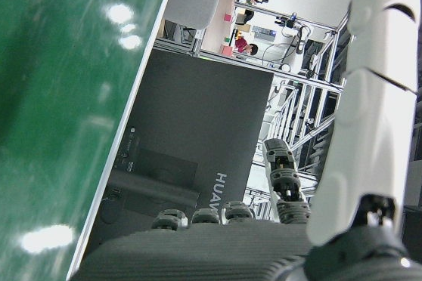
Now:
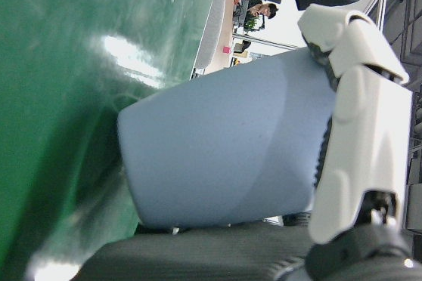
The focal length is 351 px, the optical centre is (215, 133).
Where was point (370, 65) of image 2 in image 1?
moved
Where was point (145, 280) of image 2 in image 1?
on the gripper
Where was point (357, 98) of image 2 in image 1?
moved
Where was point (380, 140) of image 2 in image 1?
moved
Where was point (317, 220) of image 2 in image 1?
on the gripper
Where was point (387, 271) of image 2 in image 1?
on the gripper
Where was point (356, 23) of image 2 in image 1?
moved
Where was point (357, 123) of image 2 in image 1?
moved
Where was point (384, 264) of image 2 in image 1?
on the gripper
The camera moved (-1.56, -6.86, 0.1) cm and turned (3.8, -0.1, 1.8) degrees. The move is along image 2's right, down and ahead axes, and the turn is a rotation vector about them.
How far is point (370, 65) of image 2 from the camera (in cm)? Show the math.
In image 1: it moved, so can't triangulate
Estimated depth ≈ 8.6 cm
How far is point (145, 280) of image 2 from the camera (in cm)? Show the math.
In image 1: it moves with the camera, so can't triangulate
Estimated depth ≈ 7.8 cm
